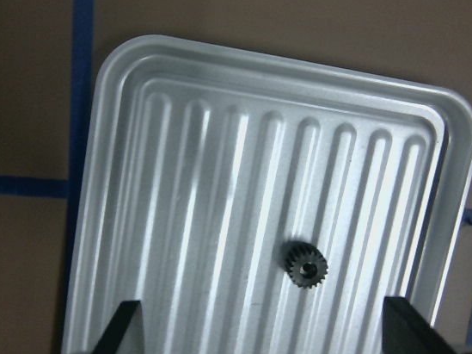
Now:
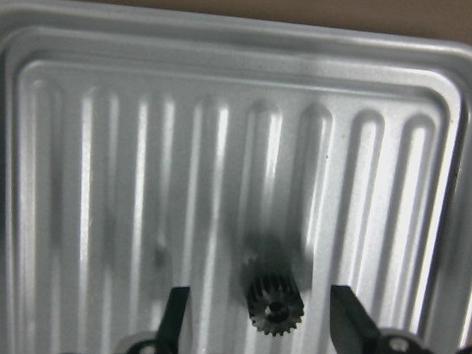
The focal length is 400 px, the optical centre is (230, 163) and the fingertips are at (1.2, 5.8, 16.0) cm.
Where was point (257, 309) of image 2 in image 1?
[295, 267]
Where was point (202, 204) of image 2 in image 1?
[259, 190]
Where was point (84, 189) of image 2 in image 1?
[178, 172]
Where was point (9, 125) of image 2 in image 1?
[130, 122]
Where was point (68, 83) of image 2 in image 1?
[176, 95]
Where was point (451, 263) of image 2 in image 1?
[432, 244]
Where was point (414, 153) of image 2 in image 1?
[410, 162]
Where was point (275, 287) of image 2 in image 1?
[309, 252]
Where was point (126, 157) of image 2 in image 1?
[210, 151]
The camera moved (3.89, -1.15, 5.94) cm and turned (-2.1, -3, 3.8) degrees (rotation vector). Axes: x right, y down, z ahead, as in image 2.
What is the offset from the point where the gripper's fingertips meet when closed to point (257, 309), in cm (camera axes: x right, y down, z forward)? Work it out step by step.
Same point in image 1: (295, 267)
Lens distortion: small
Without the rotation = (295, 267) rotated by (2.1, 3, -3.8) degrees = (322, 247)
Shift in x = 322 − 257 = 65 px
Pixels from centre = 322 − 230 = 92 px
Depth = (focal length × move right − pixels from centre × move ahead) / shift = (400 × 3.89 − 92 × 5.94) / 65 = (1556 − 546.48) / 65 = 1009.52 / 65 = 15.5 cm
Right of the camera = (x − centre x) × depth / focal length = (257 − 230) × 15.5 / 400 = 1.0 cm
Down from the camera = (y − centre y) × depth / focal length = (309 − 163) × 15.5 / 400 = 5.7 cm
From the fingertips = (right, down, depth) − fingertips = (1.0, 5.7, 15.5) − (1.2, 5.8, 16.0) = (-0.2, -0.1, -0.5) cm
Would the fingertips close on that exact spot? yes
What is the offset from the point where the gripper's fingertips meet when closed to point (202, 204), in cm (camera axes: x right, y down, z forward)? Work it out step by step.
Same point in image 1: (259, 190)
Lens distortion: small
Without the rotation = (259, 190) rotated by (2.1, 3, -3.8) degrees = (281, 173)
Shift in x = 281 − 202 = 79 px
Pixels from centre = 281 − 230 = 51 px
Depth = (focal length × move right − pixels from centre × move ahead) / shift = (400 × 3.89 − 51 × 5.94) / 79 = (1556 − 302.94) / 79 = 1253.06 / 79 = 15.9 cm
Right of the camera = (x − centre x) × depth / focal length = (202 − 230) × 15.9 / 400 = -1.1 cm
Down from the camera = (y − centre y) × depth / focal length = (204 − 163) × 15.9 / 400 = 1.6 cm
From the fingertips = (right, down, depth) − fingertips = (-1.1, 1.6, 15.9) − (1.2, 5.8, 16.0) = (-2.3, -4.2, -0.1) cm
Would the fingertips close on that exact spot? no
